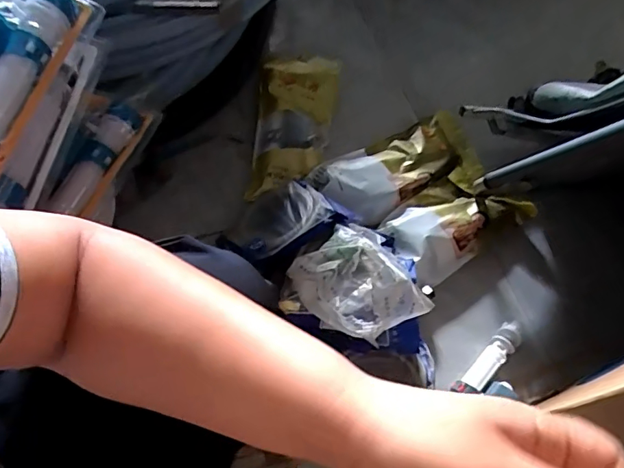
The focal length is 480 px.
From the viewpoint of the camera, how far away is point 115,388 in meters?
0.270

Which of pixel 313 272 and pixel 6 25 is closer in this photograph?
pixel 6 25

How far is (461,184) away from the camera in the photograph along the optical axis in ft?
3.083

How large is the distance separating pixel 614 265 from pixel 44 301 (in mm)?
1054

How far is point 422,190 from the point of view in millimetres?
918

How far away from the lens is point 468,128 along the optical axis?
3.261 feet

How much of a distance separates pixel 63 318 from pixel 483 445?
0.729ft

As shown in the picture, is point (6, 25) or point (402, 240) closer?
point (6, 25)

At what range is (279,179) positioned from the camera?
864 millimetres

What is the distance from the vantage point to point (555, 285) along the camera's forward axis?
96.1 centimetres

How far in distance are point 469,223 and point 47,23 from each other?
2.314ft

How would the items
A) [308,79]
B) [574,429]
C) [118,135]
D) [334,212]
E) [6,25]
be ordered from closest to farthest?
[574,429] → [6,25] → [118,135] → [334,212] → [308,79]

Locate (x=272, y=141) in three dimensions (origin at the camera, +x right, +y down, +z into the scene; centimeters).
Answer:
(-7.6, -17.6, 91.5)

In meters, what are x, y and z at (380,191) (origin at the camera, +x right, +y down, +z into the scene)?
(0.119, -0.075, 0.856)

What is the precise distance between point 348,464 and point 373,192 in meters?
0.657

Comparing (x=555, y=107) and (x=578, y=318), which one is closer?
(x=555, y=107)

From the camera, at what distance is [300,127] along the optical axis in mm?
911

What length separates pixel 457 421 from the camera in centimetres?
20.8

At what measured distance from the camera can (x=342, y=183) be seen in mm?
839

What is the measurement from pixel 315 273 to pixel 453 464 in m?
0.472

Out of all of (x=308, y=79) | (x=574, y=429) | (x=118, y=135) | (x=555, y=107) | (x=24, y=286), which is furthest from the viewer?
(x=308, y=79)

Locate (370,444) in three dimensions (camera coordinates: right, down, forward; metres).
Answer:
(0.024, 0.089, 0.207)

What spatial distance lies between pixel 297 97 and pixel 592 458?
0.915 metres
